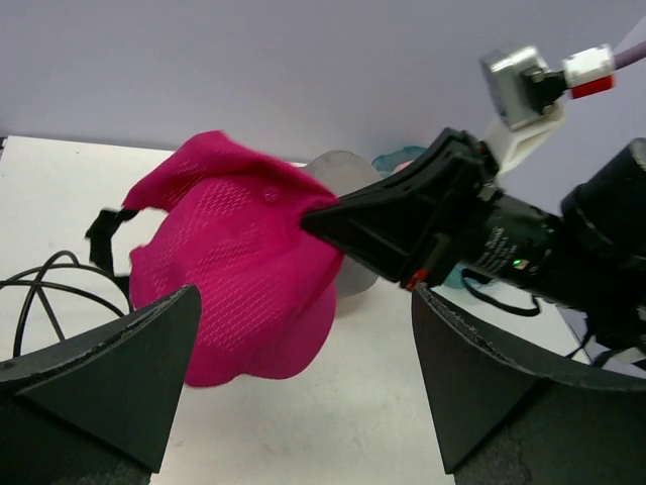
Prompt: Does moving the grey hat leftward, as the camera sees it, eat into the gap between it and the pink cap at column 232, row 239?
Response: Yes

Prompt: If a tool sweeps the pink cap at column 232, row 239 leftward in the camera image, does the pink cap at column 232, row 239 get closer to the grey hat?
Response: No

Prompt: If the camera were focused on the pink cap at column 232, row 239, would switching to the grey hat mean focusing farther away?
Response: Yes

